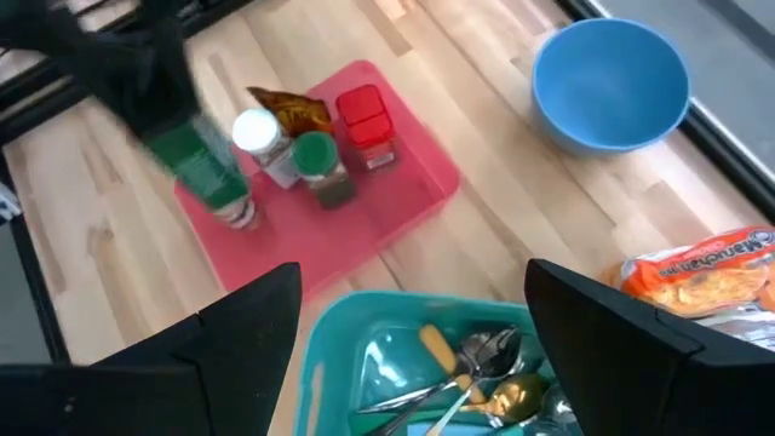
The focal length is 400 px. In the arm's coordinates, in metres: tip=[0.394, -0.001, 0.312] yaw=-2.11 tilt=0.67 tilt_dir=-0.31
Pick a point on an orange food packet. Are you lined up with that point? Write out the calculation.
Orange food packet: pixel (701, 279)
Spot straight below the gripper: (447, 317)
Error right in the image ≈ 0.201 m
Error up in the image ≈ 0.027 m
Image right, in the arm's axes = (cos(yaw), sin(yaw)) = (cos(-2.11), sin(-2.11)) = (-0.513, -0.858)
Image up, in the arm's axes = (-sin(yaw), cos(yaw)) = (0.858, -0.513)
Move = error right × image right + error up × image up = 0.201 × (-0.513, -0.858) + 0.027 × (0.858, -0.513) = (-0.080, -0.186) m
Goal = tip + move = (0.394, -0.001) + (-0.080, -0.186) = (0.314, -0.187) m
Length of the move = √((-0.080)² + (-0.186)²) = 0.202 m
Lined up (within 0.02 m)? 0.202 ≥ 0.02, so no
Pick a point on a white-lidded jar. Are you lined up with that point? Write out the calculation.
White-lidded jar: pixel (262, 138)
Spot straight below the gripper: (447, 317)
Error right in the image ≈ -0.164 m
Error up in the image ≈ 0.162 m
Image right, in the arm's axes = (cos(yaw), sin(yaw)) = (cos(-2.11), sin(-2.11)) = (-0.513, -0.858)
Image up, in the arm's axes = (-sin(yaw), cos(yaw)) = (0.858, -0.513)
Move = error right × image right + error up × image up = -0.164 × (-0.513, -0.858) + 0.162 × (0.858, -0.513) = (0.223, 0.058) m
Goal = tip + move = (0.394, -0.001) + (0.223, 0.058) = (0.617, 0.057) m
Length of the move = √(0.223² + 0.058²) = 0.230 m
Lined up (within 0.02 m)? 0.230 ≥ 0.02, so no
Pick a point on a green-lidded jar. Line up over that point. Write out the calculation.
Green-lidded jar: pixel (317, 164)
Spot straight below the gripper: (447, 317)
Error right in the image ≈ -0.110 m
Error up in the image ≈ 0.133 m
Image right, in the arm's axes = (cos(yaw), sin(yaw)) = (cos(-2.11), sin(-2.11)) = (-0.513, -0.858)
Image up, in the arm's axes = (-sin(yaw), cos(yaw)) = (0.858, -0.513)
Move = error right × image right + error up × image up = -0.110 × (-0.513, -0.858) + 0.133 × (0.858, -0.513) = (0.171, 0.026) m
Goal = tip + move = (0.394, -0.001) + (0.171, 0.026) = (0.565, 0.025) m
Length of the move = √(0.171² + 0.026²) = 0.173 m
Already lined up (within 0.02 m)? 0.173 ≥ 0.02, so no
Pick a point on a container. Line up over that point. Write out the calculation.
Container: pixel (199, 170)
Spot straight below the gripper: (447, 317)
Error right in the image ≈ -0.138 m
Error up in the image ≈ 0.078 m
Image right, in the arm's axes = (cos(yaw), sin(yaw)) = (cos(-2.11), sin(-2.11)) = (-0.513, -0.858)
Image up, in the arm's axes = (-sin(yaw), cos(yaw)) = (0.858, -0.513)
Move = error right × image right + error up × image up = -0.138 × (-0.513, -0.858) + 0.078 × (0.858, -0.513) = (0.138, 0.078) m
Goal = tip + move = (0.394, -0.001) + (0.138, 0.078) = (0.532, 0.077) m
Length of the move = √(0.138² + 0.078²) = 0.159 m
Already lined up (within 0.02 m)? 0.159 ≥ 0.02, so no
